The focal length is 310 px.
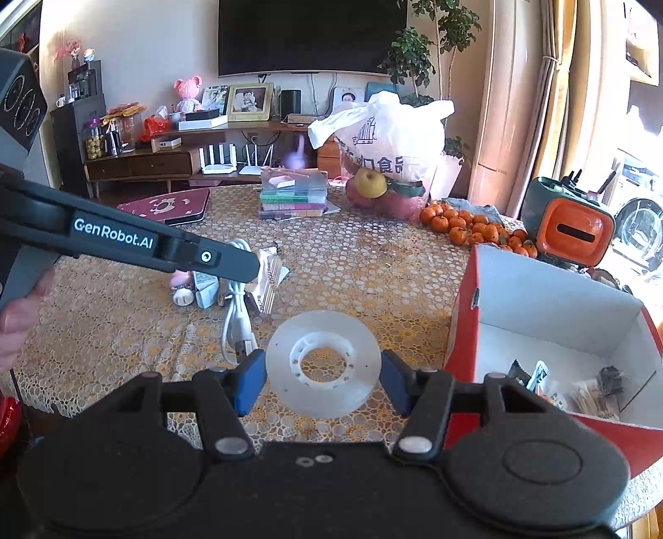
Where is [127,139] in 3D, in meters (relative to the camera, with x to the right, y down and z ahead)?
(-1.654, -1.089, 1.984)

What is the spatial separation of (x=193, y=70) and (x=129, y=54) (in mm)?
720

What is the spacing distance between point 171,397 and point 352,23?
2.04 m

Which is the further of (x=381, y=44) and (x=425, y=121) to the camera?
(x=381, y=44)

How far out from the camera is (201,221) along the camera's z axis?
0.60 metres

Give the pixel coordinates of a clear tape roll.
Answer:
[323, 364]

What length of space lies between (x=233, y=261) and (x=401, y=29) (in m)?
1.93

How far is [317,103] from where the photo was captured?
6.064 ft

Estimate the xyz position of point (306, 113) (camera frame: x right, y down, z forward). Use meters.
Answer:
(-0.162, -1.035, 1.882)

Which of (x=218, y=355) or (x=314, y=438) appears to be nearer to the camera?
(x=314, y=438)

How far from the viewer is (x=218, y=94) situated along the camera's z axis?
1854mm

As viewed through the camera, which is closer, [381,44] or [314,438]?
[314,438]

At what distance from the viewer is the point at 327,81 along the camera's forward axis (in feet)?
5.74

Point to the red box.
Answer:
(465, 328)

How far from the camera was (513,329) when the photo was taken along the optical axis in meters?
0.36

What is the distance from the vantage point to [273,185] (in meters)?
0.62

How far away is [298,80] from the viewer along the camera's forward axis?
1.76m

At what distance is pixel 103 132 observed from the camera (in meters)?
1.85

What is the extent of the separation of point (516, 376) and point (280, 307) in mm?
296
